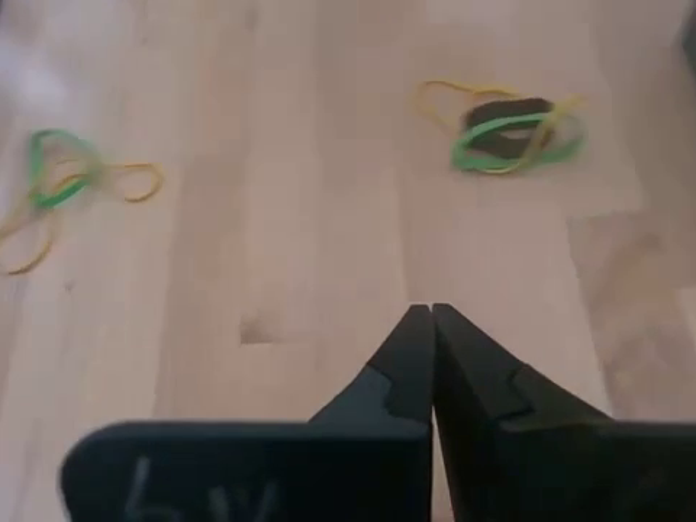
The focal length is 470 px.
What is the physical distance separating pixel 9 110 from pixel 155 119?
124 mm

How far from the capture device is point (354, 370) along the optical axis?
24.9 centimetres

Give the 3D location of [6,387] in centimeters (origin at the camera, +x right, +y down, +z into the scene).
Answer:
(-19.5, 7.3, 28.1)

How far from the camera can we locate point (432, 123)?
11.85 inches

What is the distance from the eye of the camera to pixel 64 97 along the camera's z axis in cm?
36.6

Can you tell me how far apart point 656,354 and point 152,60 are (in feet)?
1.276

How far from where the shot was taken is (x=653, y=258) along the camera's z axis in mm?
243

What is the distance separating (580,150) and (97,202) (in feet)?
1.019

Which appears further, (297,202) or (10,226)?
(10,226)

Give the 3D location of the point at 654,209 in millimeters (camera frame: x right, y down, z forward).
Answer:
(173, -29, 253)

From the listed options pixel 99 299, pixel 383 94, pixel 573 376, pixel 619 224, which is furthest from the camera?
pixel 383 94

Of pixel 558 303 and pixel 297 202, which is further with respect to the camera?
pixel 297 202

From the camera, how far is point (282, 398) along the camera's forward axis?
250mm

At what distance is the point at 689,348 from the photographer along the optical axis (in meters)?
0.223

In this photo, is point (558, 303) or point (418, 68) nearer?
point (558, 303)

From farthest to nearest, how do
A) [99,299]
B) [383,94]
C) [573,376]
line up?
[383,94] → [99,299] → [573,376]

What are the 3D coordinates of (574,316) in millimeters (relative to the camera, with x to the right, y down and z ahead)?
(119, 29, 239)

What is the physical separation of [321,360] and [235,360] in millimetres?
48

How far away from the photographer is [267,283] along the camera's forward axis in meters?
0.277

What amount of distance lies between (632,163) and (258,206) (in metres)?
0.227

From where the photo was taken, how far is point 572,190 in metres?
0.266

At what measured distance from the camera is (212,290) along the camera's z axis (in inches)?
11.08

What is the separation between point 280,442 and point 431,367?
0.149ft
